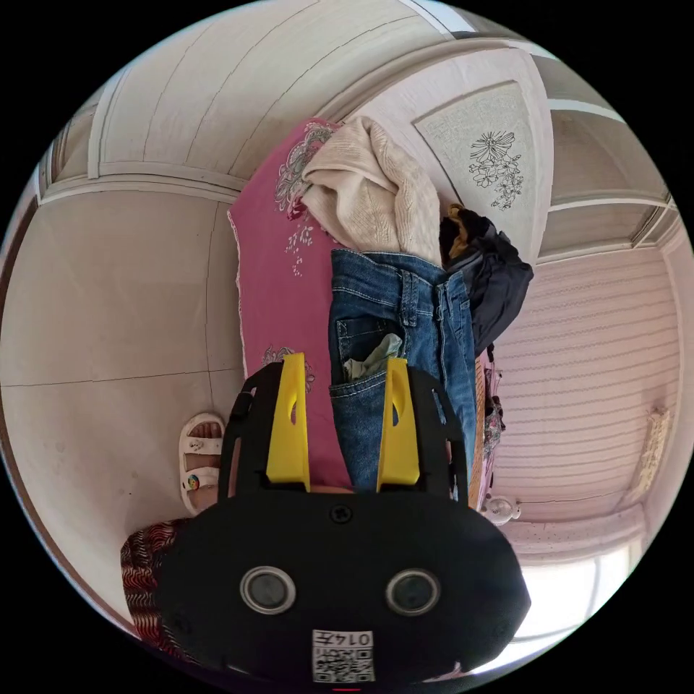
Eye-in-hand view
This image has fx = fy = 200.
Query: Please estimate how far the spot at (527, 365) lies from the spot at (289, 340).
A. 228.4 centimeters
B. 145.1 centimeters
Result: A
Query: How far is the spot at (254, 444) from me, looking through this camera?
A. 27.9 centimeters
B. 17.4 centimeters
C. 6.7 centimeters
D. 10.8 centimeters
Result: C
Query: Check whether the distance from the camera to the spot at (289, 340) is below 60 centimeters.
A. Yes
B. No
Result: A
